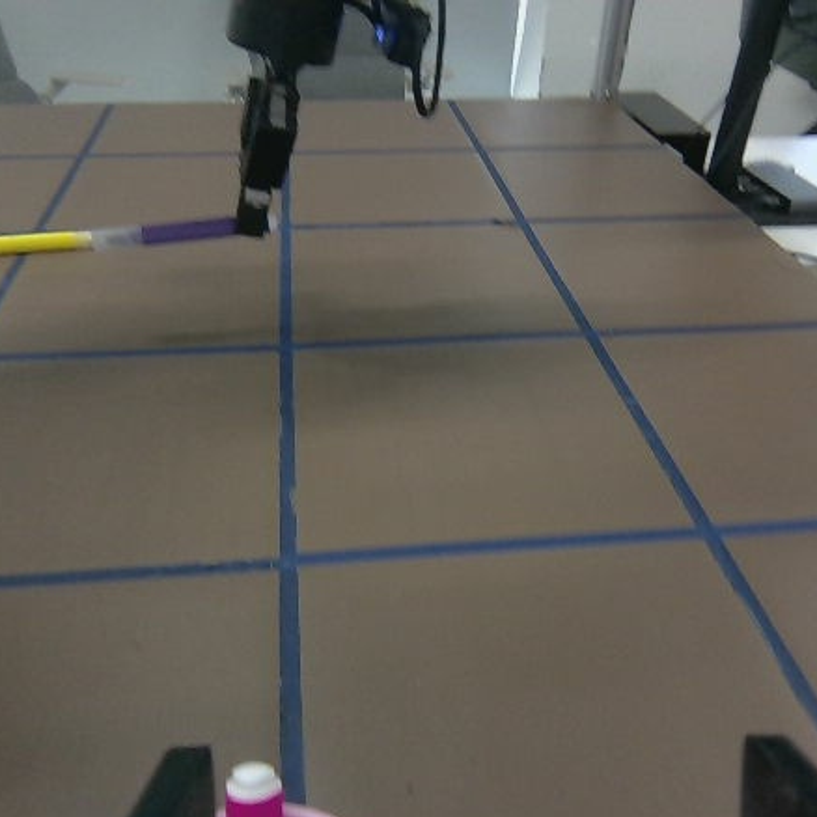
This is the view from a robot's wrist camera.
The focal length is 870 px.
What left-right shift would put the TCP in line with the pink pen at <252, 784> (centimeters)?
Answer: Left 5.0 cm
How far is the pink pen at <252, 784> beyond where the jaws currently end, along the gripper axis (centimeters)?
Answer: 4.7 cm
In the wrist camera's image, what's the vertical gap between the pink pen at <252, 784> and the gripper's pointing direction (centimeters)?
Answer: Down 3.0 cm
